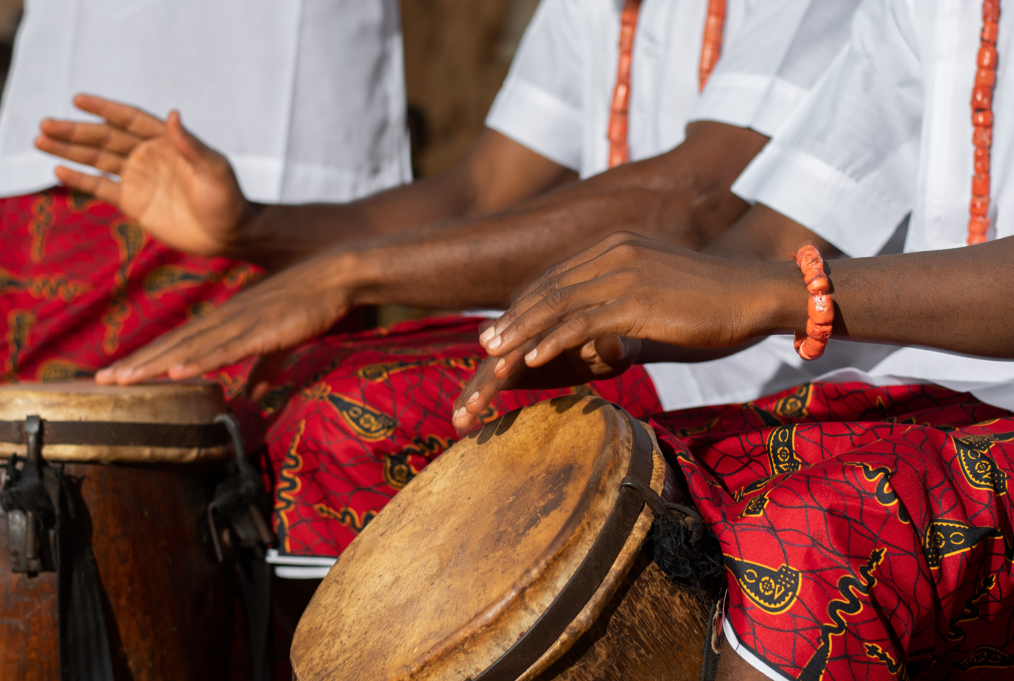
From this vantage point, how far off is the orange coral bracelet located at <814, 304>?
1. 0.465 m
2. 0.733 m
2
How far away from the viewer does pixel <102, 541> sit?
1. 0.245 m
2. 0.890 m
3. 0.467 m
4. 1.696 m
2
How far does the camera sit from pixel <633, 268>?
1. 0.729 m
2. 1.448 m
1
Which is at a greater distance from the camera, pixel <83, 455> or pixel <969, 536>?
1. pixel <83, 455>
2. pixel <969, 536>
1
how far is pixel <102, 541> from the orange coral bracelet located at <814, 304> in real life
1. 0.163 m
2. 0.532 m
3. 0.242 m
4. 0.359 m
2
